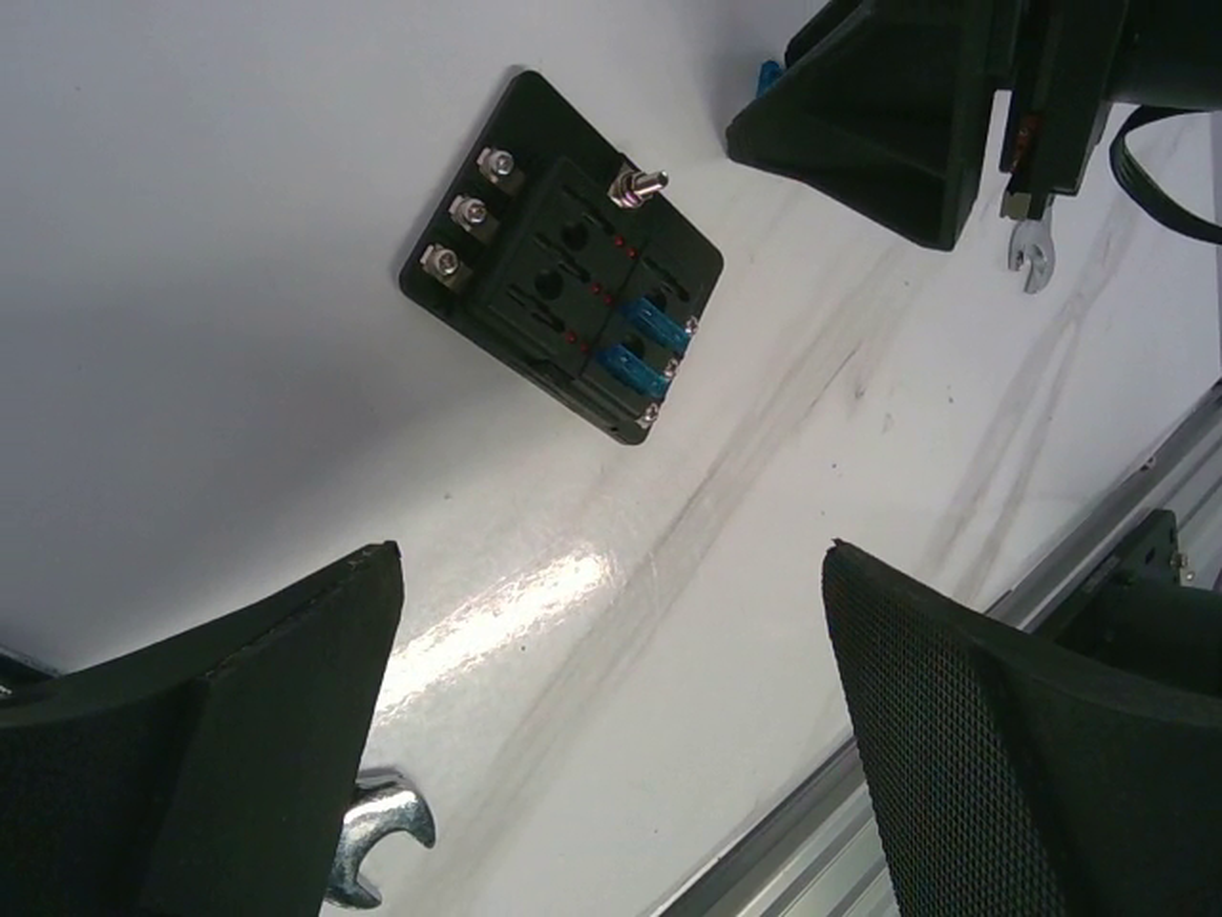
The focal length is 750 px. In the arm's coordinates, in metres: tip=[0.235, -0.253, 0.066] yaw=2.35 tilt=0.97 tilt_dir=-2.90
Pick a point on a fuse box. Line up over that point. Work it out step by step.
Fuse box: pixel (562, 281)
Going straight down, the gripper lands at: (452, 514)
Offset right in the picture ≈ 0.022 m
Offset up in the picture ≈ 0.060 m
Picture right, in the arm's axes = (cos(yaw), sin(yaw)) = (cos(2.35), sin(2.35)) = (-0.703, 0.711)
Picture up, in the arm's axes = (-sin(yaw), cos(yaw)) = (-0.711, -0.703)
Move = offset right × picture right + offset up × picture up = 0.022 × (-0.703, 0.711) + 0.060 × (-0.711, -0.703) = (-0.058, -0.027) m
Goal = tip + move = (0.235, -0.253) + (-0.058, -0.027) = (0.177, -0.280) m
Length of the move = √((-0.058)² + (-0.027)²) = 0.064 m
Lined up before moving (within 0.02 m)? 0.064 ≥ 0.02, so no
